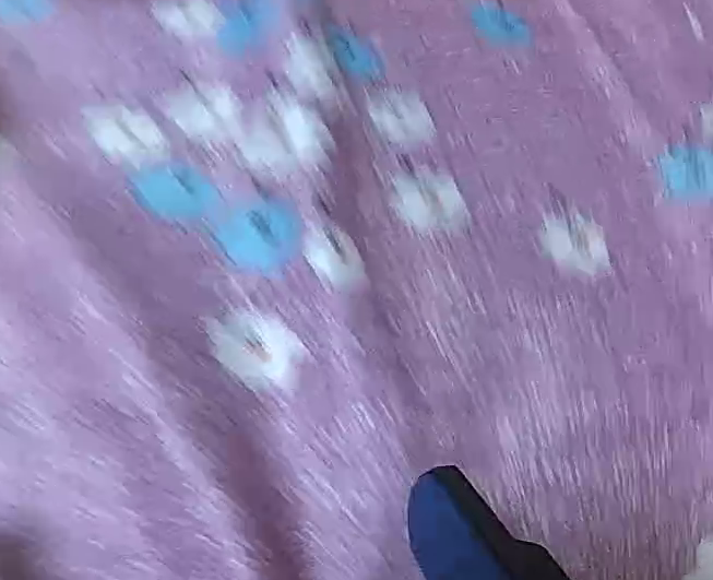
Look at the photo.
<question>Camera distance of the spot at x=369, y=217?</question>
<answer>176 millimetres</answer>
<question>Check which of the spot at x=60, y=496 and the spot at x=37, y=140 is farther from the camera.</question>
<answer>The spot at x=37, y=140</answer>
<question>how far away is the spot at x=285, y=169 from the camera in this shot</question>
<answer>177 millimetres</answer>
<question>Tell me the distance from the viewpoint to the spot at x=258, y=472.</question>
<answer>139 millimetres</answer>
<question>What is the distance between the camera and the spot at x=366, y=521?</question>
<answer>138 millimetres</answer>
